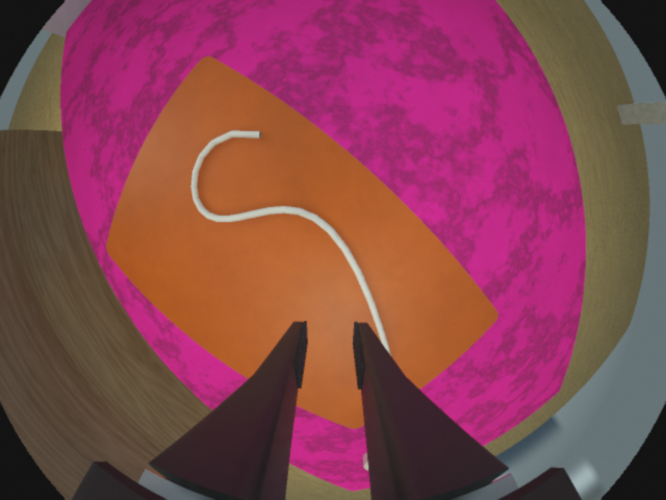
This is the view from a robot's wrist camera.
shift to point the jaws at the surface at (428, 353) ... right by 91mm / down by 79mm
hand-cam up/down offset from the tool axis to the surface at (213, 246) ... up by 26mm
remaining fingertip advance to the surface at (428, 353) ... 65mm
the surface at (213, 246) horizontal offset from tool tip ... left by 89mm
